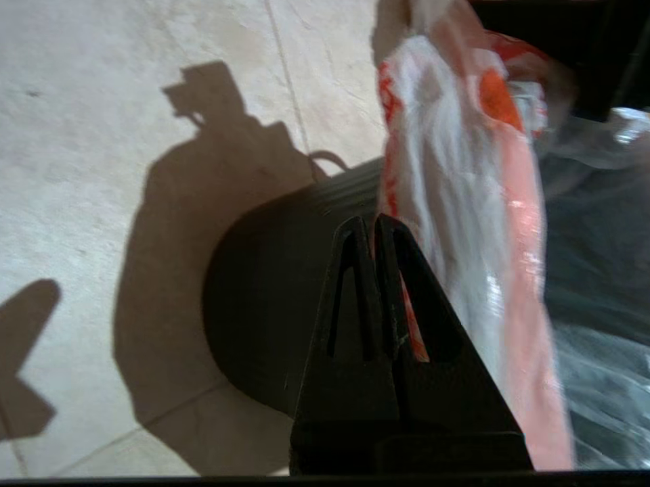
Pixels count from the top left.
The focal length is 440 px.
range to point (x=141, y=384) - 13.1 inches
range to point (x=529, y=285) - 5.4 inches
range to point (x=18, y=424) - 11.1 inches
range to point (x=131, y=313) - 13.1 inches
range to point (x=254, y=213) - 15.2 inches
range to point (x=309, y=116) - 18.4 inches
